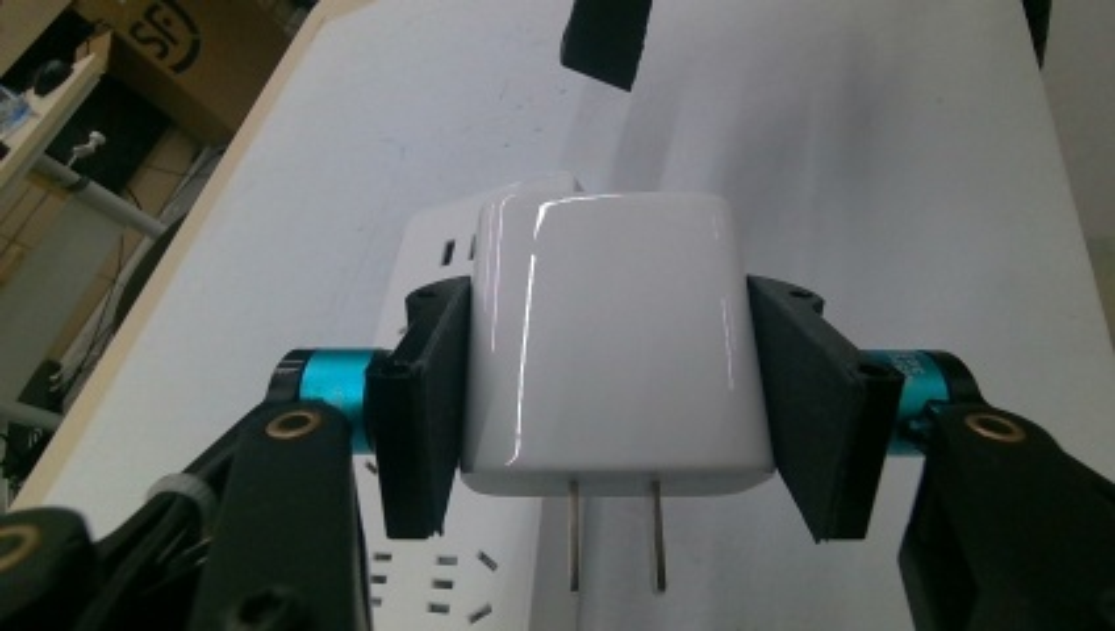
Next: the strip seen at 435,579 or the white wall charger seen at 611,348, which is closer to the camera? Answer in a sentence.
In the depth comparison of the strip seen at 435,579 and the white wall charger seen at 611,348, the closer one is the white wall charger.

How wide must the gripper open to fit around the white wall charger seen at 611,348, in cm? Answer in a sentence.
Width-wise, the white wall charger seen at 611,348 comes in at 4.0 centimetres.

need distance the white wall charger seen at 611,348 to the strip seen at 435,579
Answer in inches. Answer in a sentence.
From the white wall charger seen at 611,348 to the strip seen at 435,579 it is 4.9 inches.

